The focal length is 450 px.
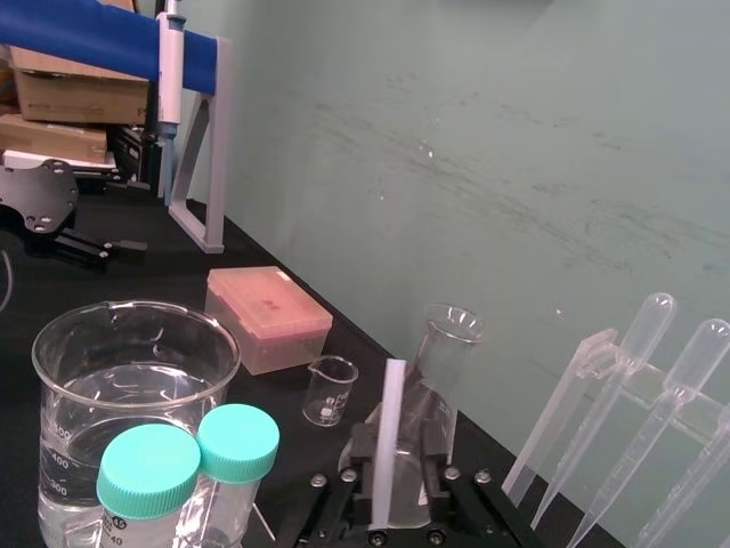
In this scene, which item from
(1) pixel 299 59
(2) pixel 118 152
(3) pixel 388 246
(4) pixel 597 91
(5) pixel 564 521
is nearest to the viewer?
(5) pixel 564 521

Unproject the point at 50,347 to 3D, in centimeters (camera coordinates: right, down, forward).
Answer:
(-15.2, 3.2, 21.2)

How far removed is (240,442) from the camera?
0.183 m

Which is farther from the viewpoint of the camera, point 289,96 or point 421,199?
point 289,96

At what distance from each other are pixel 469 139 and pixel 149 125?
2.693 feet

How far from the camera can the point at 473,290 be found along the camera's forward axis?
0.745 meters

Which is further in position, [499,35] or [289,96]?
[289,96]

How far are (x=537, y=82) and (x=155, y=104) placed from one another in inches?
36.00

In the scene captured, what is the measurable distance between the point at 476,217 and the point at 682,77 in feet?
1.037

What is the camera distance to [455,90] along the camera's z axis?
743 mm

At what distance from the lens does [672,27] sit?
523 mm

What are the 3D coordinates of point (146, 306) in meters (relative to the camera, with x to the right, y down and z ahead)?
(-0.130, 0.015, 0.260)

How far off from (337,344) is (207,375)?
0.836ft

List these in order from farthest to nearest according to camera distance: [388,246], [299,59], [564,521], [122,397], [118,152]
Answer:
[118,152] > [299,59] > [388,246] > [564,521] > [122,397]

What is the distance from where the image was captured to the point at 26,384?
336 millimetres

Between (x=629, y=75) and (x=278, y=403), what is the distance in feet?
1.866

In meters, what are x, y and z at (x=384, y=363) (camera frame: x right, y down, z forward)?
(0.017, 0.092, 0.503)

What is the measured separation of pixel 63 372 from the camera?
0.727 ft

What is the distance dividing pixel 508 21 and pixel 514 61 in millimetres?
62

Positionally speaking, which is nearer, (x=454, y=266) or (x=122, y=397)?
(x=122, y=397)

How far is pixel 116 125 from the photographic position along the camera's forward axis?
161.3cm

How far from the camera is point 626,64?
0.559 meters

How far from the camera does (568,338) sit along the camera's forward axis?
637 mm
